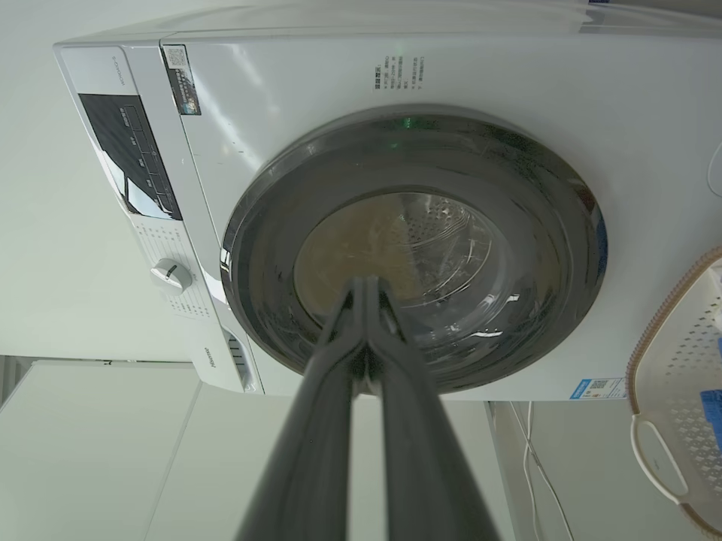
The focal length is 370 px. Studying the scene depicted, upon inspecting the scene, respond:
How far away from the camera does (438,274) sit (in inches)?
22.25

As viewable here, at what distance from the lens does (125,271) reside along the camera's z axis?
3.976ft

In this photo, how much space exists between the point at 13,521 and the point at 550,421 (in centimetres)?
169.5

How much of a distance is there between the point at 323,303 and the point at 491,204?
0.279 m

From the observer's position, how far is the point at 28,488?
1187mm

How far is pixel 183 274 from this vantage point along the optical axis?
525 mm

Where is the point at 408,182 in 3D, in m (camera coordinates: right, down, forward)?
(0.050, -0.094, 0.397)

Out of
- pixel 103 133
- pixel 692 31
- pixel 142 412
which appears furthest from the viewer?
pixel 142 412

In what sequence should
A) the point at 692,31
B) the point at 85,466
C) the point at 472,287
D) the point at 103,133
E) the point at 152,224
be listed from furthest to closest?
the point at 85,466
the point at 472,287
the point at 152,224
the point at 103,133
the point at 692,31

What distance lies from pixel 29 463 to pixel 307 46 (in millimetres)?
1689

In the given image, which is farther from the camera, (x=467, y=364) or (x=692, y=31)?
(x=467, y=364)

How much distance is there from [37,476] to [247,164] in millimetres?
1515

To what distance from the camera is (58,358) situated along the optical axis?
61.53 inches

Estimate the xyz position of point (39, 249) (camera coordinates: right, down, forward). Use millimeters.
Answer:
(-1028, -66, 1155)

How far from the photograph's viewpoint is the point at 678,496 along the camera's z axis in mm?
428

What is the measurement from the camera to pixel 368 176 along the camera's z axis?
0.387m

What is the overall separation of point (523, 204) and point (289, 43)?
0.925 ft

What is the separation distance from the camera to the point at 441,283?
577 millimetres

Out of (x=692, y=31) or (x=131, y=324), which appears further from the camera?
(x=131, y=324)

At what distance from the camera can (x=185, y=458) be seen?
1.289m

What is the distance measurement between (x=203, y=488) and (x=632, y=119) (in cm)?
146.2

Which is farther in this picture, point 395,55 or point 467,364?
point 467,364

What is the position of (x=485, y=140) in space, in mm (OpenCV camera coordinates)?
(116, -122, 347)
